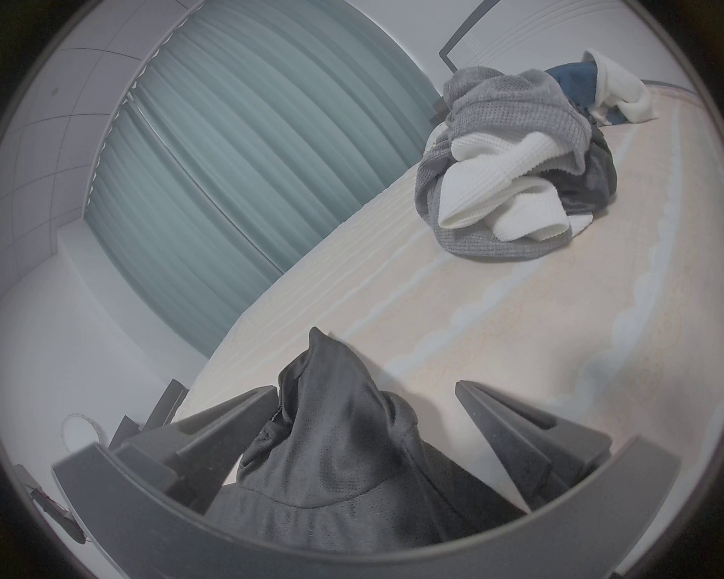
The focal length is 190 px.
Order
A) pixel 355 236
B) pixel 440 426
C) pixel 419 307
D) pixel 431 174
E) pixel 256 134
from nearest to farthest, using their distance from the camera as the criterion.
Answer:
pixel 440 426
pixel 419 307
pixel 431 174
pixel 355 236
pixel 256 134

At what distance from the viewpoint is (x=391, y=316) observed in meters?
0.17

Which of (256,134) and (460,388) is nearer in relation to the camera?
(460,388)

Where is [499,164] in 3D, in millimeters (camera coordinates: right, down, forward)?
(85, -77, 92)

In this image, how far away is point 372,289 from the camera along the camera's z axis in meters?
0.23

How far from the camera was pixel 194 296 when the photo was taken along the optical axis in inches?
60.24

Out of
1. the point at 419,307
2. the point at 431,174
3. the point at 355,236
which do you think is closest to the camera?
the point at 419,307

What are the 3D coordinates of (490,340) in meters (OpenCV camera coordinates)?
(0.073, 0.029, 0.097)

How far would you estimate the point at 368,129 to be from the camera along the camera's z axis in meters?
1.02

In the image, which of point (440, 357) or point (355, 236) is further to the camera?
point (355, 236)

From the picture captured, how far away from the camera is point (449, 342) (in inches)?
4.53

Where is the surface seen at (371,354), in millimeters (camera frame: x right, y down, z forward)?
(8, 53, 154)

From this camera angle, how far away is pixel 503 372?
79 millimetres

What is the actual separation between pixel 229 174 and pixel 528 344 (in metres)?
1.66

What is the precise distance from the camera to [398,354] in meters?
0.14

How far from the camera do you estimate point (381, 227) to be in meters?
0.40

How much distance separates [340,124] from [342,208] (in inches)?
21.75

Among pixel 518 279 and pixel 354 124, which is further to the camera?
pixel 354 124

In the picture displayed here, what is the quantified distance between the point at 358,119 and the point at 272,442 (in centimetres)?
147.8

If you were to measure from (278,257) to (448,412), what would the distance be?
150.4cm

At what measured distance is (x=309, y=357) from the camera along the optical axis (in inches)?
7.05

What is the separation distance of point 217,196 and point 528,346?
172.1cm

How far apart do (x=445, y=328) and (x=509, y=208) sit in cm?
9.3
